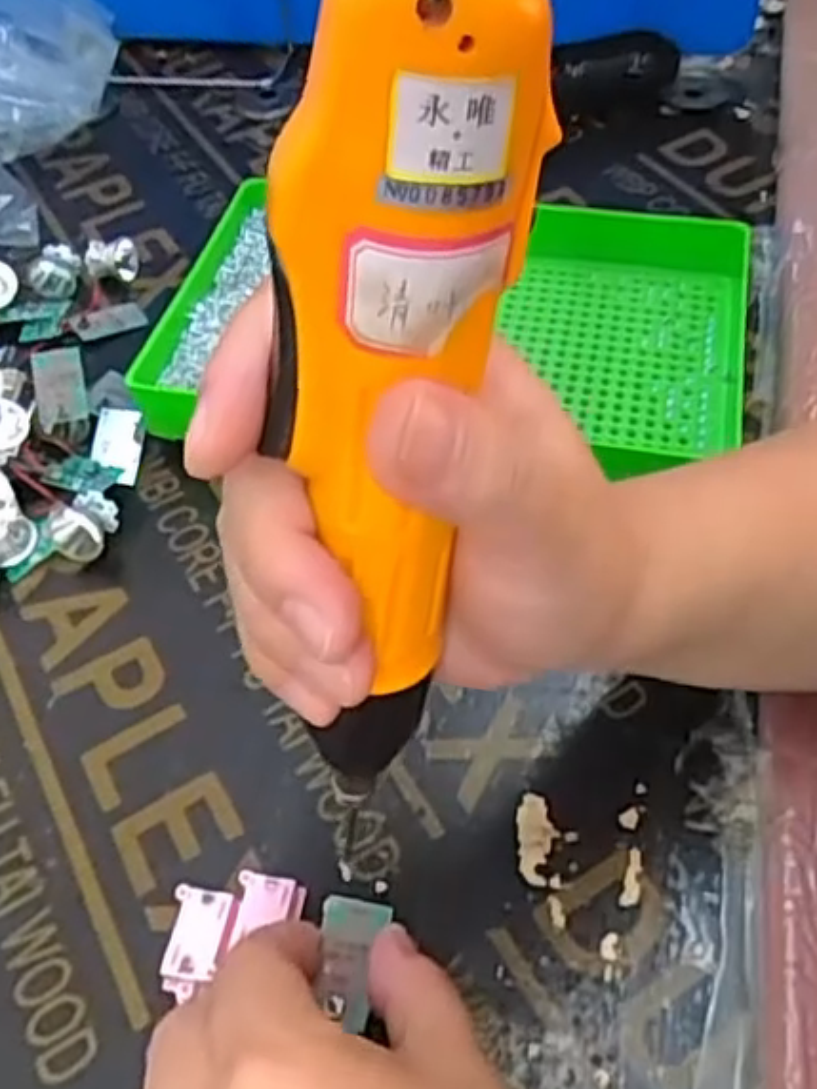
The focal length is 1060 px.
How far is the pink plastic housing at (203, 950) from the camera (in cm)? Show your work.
Edges: (205, 888), (182, 1002)
Actual size ~ 3.4 cm
Size in the image = sqrt((205 - 182)**2 + (1002 - 888)**2) = 116 px
Distance = focal length * actual size / size in the image = 1060 * 3.4 / 116 = 31.1 cm
